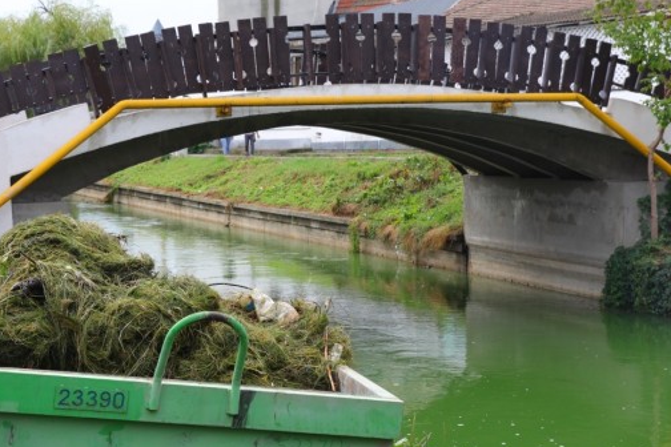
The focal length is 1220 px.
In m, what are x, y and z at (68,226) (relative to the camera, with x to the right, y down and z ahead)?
(-1.62, 0.02, 7.31)

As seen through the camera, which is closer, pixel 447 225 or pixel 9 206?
pixel 9 206

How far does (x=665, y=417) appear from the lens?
41.9ft

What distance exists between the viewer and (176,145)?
647 inches

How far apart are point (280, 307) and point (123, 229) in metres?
26.5

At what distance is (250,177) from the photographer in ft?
120

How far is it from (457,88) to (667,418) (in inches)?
240

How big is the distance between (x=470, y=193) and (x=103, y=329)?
1888 centimetres

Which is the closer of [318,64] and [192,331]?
[192,331]

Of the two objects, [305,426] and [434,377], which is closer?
[305,426]

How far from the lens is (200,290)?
6.86 metres

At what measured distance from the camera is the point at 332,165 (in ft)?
110

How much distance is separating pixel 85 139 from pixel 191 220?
22.3m

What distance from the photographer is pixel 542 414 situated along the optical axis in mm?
12591

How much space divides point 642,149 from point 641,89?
929 millimetres

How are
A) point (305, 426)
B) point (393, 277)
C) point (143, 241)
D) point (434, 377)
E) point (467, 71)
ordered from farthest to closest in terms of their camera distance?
1. point (143, 241)
2. point (393, 277)
3. point (467, 71)
4. point (434, 377)
5. point (305, 426)

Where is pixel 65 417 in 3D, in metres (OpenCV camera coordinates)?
(-1.26, 0.91, 5.63)

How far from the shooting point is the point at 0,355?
6335 mm

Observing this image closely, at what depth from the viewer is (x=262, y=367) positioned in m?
6.45

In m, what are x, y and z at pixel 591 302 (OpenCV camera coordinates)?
(4.25, 1.31, 20.54)

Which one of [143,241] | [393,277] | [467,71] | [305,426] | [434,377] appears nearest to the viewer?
[305,426]

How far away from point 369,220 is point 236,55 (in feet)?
40.7

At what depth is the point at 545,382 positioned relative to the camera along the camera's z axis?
14.4m
